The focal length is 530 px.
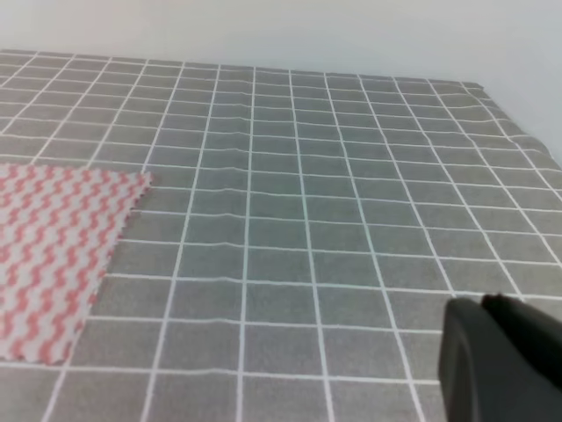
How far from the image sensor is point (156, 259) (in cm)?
37.3

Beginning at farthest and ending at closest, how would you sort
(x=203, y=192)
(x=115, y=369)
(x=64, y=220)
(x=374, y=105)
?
(x=374, y=105) → (x=203, y=192) → (x=64, y=220) → (x=115, y=369)

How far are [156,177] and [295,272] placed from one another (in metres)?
0.17

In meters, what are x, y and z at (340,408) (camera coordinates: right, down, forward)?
(0.036, 0.096, 0.284)

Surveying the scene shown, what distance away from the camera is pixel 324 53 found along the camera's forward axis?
2.367 feet

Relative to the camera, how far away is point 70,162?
477 mm

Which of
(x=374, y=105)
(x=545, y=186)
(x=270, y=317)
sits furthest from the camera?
(x=374, y=105)

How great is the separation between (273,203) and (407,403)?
0.685 ft

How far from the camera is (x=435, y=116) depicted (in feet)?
2.12

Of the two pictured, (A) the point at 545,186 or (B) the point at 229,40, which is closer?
(A) the point at 545,186

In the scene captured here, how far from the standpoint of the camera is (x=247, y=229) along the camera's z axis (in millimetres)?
414

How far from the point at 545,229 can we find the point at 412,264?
14.0 centimetres

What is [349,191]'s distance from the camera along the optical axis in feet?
1.57

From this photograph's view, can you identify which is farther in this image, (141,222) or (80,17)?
(80,17)

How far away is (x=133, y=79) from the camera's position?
2.165ft

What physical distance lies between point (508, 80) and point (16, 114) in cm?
61.8

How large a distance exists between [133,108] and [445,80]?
433 millimetres

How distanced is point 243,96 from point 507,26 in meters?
0.36

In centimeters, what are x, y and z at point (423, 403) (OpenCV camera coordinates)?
(8.2, 9.6, 29.0)

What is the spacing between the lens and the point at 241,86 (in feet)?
2.22

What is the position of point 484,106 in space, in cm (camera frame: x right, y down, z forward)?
(27.2, -15.3, 69.0)

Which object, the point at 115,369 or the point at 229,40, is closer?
the point at 115,369

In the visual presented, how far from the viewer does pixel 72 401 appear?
274 millimetres
